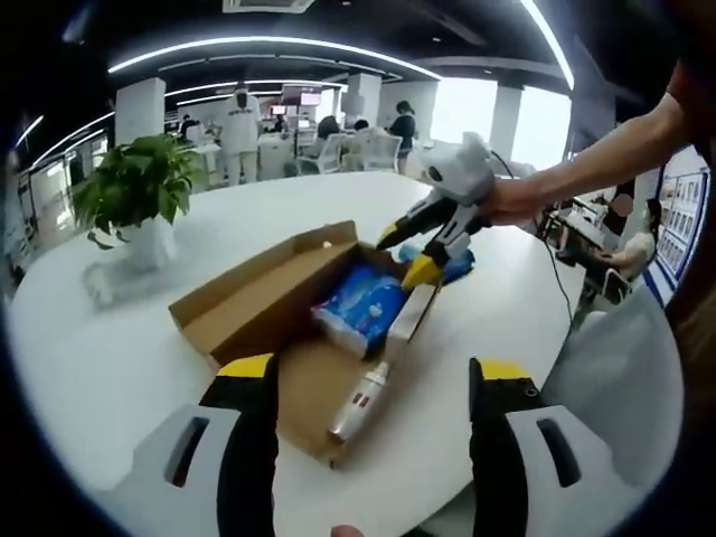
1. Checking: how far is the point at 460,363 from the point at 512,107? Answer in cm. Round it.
563 cm.
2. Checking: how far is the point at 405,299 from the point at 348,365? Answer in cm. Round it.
13 cm.
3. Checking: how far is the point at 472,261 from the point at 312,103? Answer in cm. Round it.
351 cm.
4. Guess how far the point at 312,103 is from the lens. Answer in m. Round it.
2.92 m.
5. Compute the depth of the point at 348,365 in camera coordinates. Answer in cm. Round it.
29 cm.
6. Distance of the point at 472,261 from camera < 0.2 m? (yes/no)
No.
